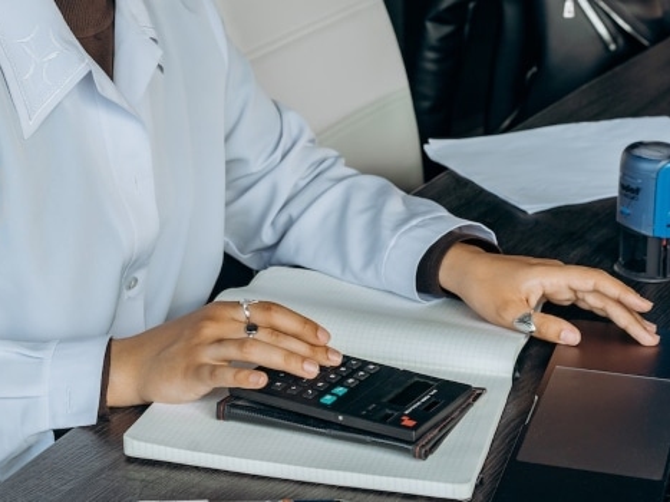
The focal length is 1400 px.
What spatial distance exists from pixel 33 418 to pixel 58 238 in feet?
0.65

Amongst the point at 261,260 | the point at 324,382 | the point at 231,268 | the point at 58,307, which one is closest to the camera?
the point at 324,382

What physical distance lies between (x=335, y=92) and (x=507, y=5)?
2.46 ft

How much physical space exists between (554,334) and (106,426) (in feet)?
1.25

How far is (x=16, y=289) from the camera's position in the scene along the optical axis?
1.20 m

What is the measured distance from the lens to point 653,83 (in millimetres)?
1925

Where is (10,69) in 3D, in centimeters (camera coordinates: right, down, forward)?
(-27, -15, 117)

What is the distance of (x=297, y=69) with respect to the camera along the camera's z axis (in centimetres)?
191

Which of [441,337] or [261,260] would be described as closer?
[441,337]

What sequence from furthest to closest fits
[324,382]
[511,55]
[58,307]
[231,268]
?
[511,55] > [231,268] > [58,307] > [324,382]

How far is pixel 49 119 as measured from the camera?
1206 millimetres

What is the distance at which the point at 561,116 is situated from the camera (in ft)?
5.98

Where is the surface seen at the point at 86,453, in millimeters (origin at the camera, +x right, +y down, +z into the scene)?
(-184, 151, 1034)

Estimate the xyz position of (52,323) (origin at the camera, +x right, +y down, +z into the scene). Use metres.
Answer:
(-0.25, 0.06, 1.24)

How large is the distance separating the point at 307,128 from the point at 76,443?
61cm

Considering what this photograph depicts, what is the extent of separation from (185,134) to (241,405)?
442 mm

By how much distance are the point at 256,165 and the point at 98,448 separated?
1.78ft

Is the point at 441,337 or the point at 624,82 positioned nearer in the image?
the point at 441,337

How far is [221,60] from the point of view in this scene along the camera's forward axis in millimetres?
1475

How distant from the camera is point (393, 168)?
208cm

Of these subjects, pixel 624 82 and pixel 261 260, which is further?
pixel 624 82

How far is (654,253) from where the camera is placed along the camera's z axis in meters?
1.33

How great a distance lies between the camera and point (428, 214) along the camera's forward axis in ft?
4.58
